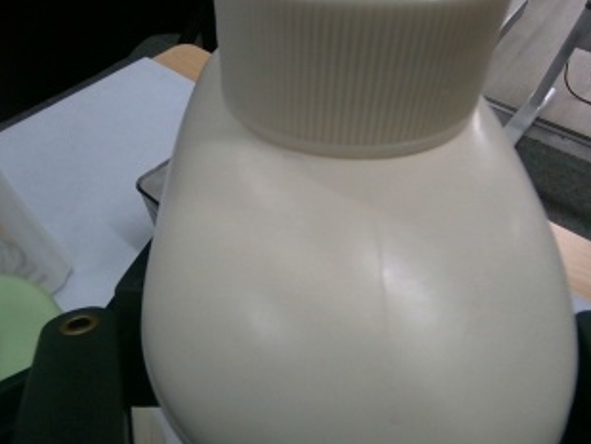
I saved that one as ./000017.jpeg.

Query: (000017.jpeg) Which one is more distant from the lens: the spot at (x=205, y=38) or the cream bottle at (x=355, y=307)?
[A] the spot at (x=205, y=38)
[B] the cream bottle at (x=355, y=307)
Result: A
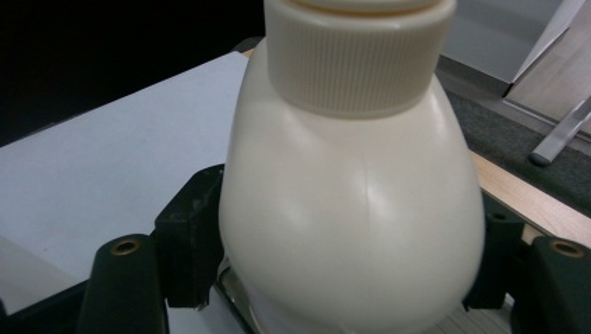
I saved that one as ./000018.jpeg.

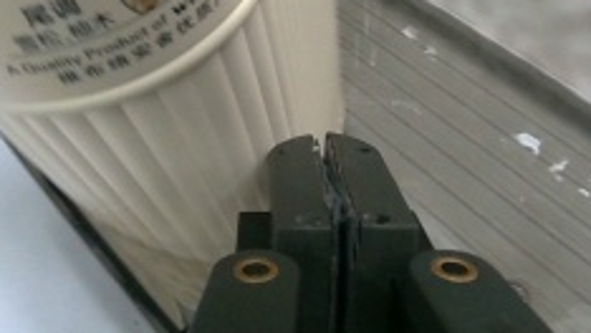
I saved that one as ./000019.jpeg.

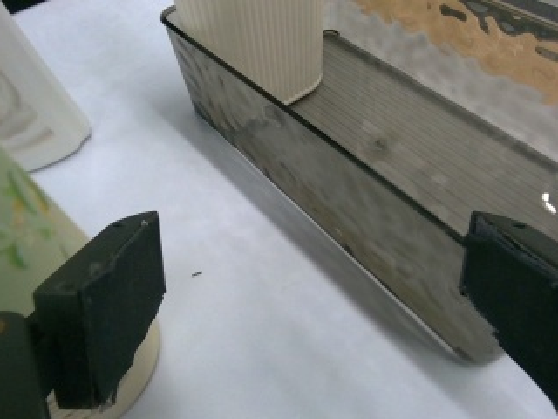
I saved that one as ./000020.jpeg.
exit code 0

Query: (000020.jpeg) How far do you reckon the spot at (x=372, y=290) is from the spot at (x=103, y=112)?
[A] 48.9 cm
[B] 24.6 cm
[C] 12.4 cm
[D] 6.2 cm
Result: B
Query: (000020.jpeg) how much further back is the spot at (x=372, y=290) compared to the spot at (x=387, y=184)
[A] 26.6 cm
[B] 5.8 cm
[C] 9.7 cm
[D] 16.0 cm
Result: B
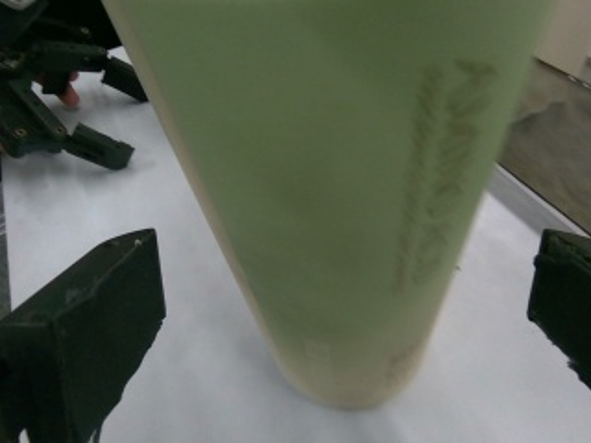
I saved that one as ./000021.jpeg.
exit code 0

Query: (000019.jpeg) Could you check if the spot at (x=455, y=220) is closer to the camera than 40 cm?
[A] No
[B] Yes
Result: B
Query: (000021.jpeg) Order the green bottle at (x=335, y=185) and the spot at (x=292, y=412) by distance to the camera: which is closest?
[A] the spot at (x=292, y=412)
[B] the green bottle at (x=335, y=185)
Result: B
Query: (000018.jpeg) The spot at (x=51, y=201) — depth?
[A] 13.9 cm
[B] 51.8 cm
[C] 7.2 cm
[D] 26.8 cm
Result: D
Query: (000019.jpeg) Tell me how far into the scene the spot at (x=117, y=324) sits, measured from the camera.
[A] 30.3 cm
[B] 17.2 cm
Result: B
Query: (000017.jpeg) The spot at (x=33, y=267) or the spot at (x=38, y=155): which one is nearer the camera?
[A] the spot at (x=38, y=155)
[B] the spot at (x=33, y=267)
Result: B
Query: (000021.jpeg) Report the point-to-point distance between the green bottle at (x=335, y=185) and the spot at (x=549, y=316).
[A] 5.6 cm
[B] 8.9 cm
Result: A
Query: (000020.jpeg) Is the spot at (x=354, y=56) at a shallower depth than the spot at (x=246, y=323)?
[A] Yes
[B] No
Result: B
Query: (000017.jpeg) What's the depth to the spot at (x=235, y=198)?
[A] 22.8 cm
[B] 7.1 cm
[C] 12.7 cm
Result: B
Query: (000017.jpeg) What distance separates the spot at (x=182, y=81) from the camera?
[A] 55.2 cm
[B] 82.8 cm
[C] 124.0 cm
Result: A
